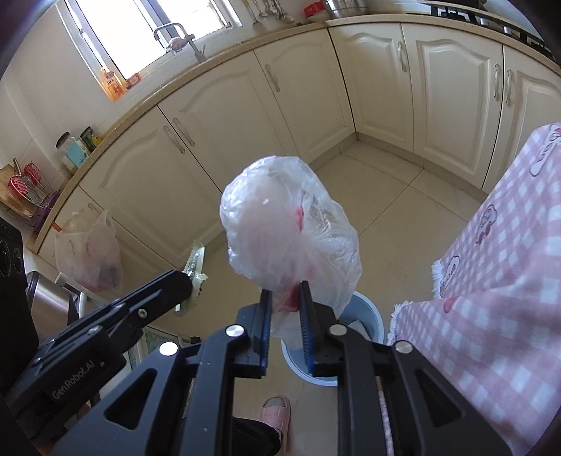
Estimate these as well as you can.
Operator: Please tell me the depth of pixel [108, 244] as seen from the camera.
Robot: approx. 64.7 centimeters
Operator: Please tell me the depth of pixel [101, 244] as seen from the camera.
Robot: approx. 60.2 centimeters
Operator: Please tell me the depth of pixel [260, 209] as seen from the camera.
Robot: approx. 8.9 centimeters
Operator: Please tell me the depth of pixel [120, 107] as seen from the camera.
Robot: approx. 82.7 centimeters
Operator: Please tell me the depth of pixel [243, 355] as seen from the camera.
Robot: approx. 6.8 centimeters
Operator: Please tell me the depth of pixel [233, 296] as seen from the camera.
Robot: approx. 91.7 centimeters
Operator: Quick one: depth of pixel [407, 165]?
Robot: approx. 98.0 centimeters
